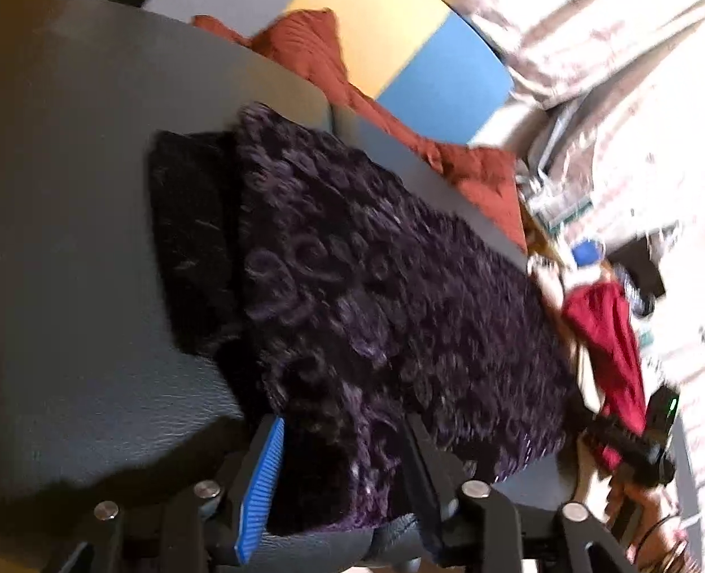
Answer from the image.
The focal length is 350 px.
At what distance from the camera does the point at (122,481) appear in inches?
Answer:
3 inches
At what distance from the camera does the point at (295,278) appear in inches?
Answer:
6 inches
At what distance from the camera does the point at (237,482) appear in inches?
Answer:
3 inches
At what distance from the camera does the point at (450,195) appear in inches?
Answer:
23 inches
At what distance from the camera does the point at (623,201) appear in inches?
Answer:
56 inches
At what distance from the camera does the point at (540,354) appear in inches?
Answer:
14 inches
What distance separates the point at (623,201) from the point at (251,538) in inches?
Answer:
83 inches
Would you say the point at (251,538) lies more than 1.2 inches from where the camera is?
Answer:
yes
